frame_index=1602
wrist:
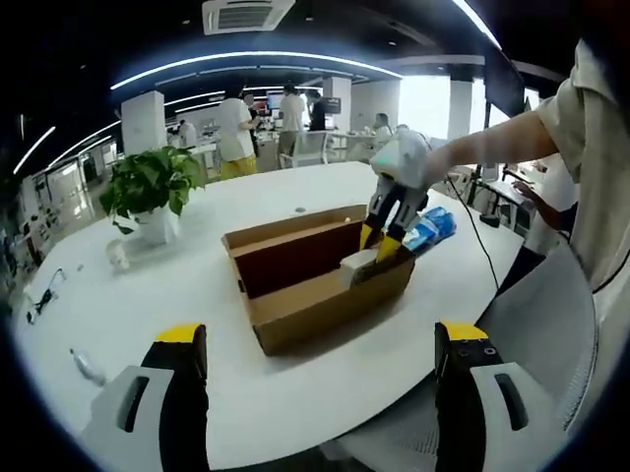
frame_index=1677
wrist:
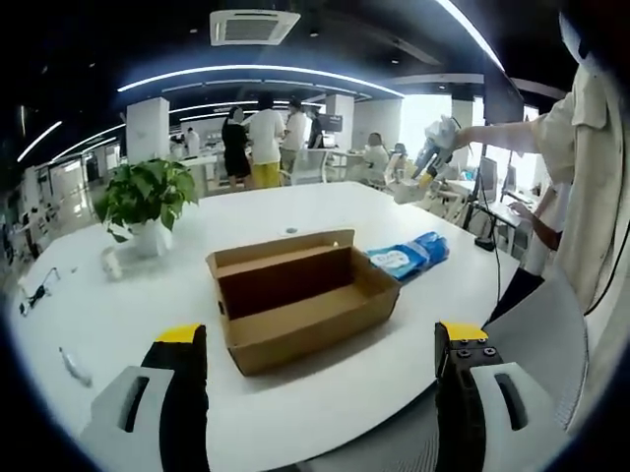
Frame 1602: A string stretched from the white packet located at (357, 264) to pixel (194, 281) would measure 364 millimeters.
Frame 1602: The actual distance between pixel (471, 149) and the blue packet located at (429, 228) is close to 306 millimeters.
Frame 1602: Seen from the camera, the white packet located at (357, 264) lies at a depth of 304 millimeters.
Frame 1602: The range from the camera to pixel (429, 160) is 276 millimeters.
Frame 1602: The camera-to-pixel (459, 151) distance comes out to 270 millimeters.
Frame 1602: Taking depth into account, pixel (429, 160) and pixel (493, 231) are 596 millimeters apart.
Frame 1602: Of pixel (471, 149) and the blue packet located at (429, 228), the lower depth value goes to pixel (471, 149).
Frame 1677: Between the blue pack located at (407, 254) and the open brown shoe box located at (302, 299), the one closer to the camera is the open brown shoe box.
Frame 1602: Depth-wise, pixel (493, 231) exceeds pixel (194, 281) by 196 millimeters.
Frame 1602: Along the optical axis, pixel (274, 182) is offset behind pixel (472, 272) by 564 millimeters.
